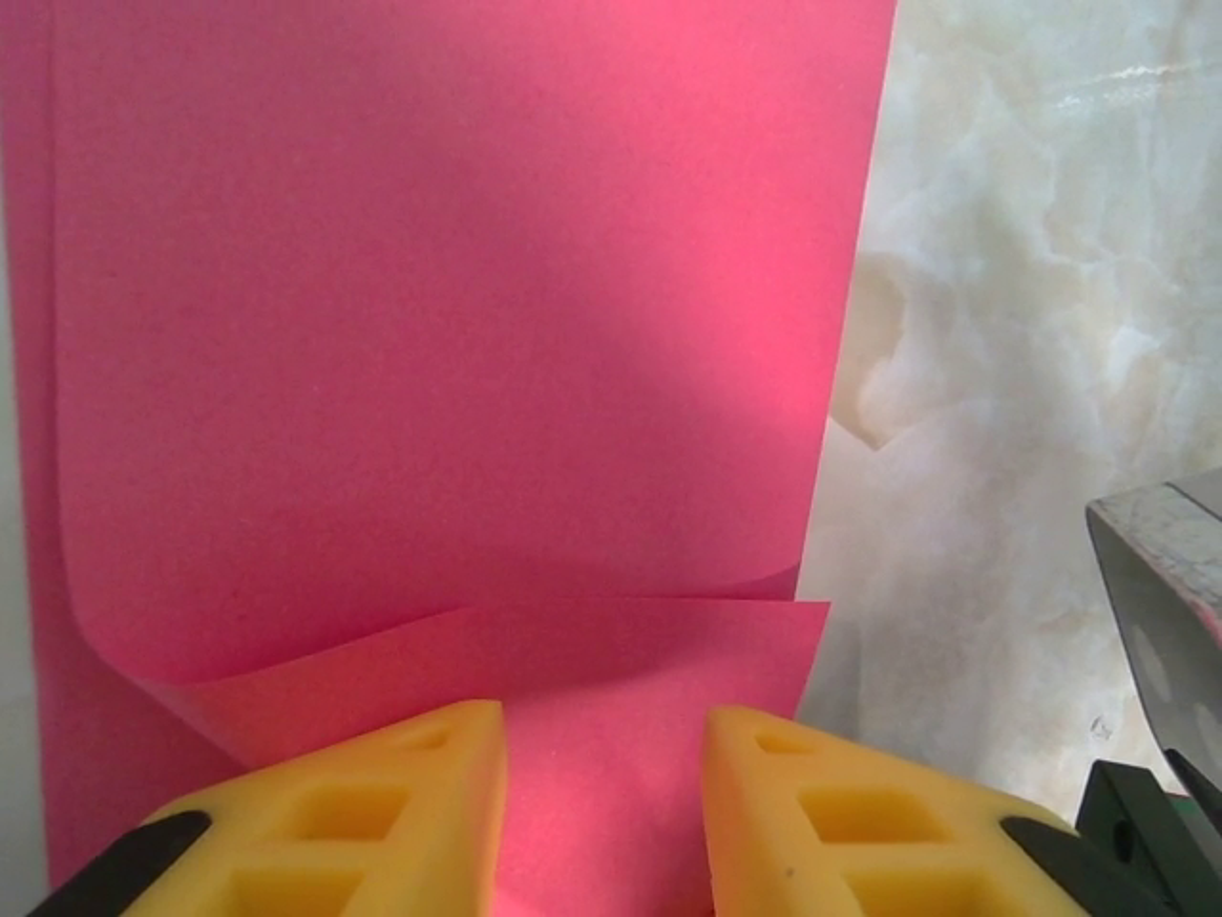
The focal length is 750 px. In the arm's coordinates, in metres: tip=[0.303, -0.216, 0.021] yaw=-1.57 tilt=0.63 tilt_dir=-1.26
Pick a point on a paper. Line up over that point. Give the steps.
Paper: pixel (461, 344)
Where the gripper would land: (578, 715)
Gap right in the picture ≈ -0.013 m
Gap up in the picture ≈ 0.049 m
Picture right, in the arm's axes = (cos(yaw), sin(yaw)) = (cos(-1.57), sin(-1.57)) = (0.001, -1.000)
Picture up, in the arm's axes = (-sin(yaw), cos(yaw)) = (1.000, 0.001)
Move = gap right × picture right + gap up × picture up = -0.013 × (0.001, -1.000) + 0.049 × (1.000, 0.001) = (0.049, 0.013) m
Target = tip + move = (0.303, -0.216) + (0.049, 0.013) = (0.352, -0.203) m
Distance to move = √(0.049² + 0.013²) = 0.051 m
Lined up to begin with (within 0.02 m)? 0.051 ≥ 0.02, so no
